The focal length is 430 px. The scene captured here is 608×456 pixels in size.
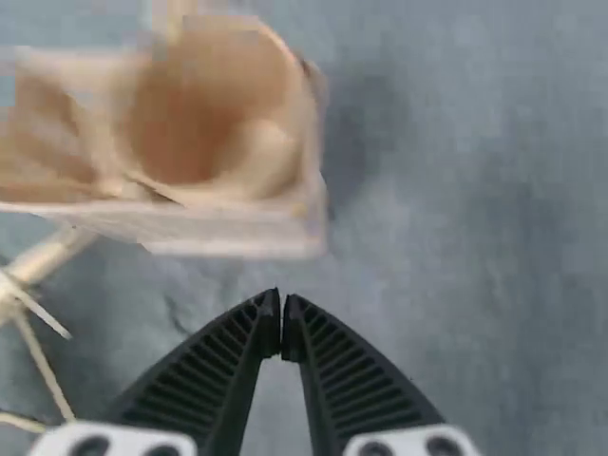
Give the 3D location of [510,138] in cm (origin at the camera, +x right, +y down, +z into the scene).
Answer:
(15.2, -7.0, 33.2)

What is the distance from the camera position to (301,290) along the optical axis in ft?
1.041

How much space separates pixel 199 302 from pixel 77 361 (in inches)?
3.86

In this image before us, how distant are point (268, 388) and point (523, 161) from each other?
254 mm

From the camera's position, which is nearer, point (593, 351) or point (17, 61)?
point (593, 351)

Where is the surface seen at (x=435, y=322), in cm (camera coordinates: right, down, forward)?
(8.7, 6.7, 30.6)

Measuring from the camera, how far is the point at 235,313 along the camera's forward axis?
0.112m

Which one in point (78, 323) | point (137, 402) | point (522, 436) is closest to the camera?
point (137, 402)

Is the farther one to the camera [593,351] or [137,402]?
[593,351]

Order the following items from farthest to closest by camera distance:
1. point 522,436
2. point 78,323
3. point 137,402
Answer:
point 78,323
point 522,436
point 137,402

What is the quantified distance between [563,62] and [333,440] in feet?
1.228

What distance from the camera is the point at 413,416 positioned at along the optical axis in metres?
0.082

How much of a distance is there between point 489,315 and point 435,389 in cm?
6.4

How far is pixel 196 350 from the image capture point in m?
0.098

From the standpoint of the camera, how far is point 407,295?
311mm

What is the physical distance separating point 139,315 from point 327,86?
9.12 inches

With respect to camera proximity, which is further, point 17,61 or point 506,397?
point 17,61

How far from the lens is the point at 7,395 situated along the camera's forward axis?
0.313m

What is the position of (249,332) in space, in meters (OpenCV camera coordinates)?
(-0.016, 0.027, 0.109)

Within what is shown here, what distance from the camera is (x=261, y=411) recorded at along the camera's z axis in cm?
30.2

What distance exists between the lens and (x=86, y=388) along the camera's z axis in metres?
0.311

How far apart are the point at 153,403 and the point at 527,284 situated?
29.0 centimetres

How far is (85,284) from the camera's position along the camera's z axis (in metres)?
0.326
